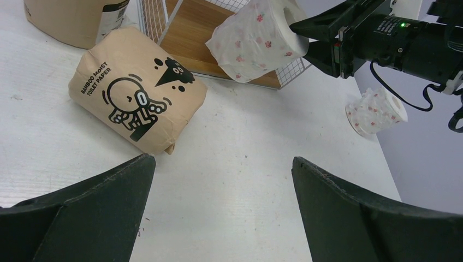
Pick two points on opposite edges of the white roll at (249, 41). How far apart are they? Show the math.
Physical span ≈ 15.7 cm
Endpoints: (216, 60), (304, 13)
Apparent span = √((304 - 216)² + (60 - 13)²) = 100 px
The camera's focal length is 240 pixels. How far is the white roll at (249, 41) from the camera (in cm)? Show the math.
Distance from the camera = focal length · physical span / apparent span = 240 · 15.7 / 100 = 37.7 cm
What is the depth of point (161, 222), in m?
0.278
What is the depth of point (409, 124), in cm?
73.0
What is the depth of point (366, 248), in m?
0.068
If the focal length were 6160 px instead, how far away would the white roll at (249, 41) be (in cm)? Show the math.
Distance from the camera = focal length · physical span / apparent span = 6160 · 15.7 / 100 = 967.1 cm
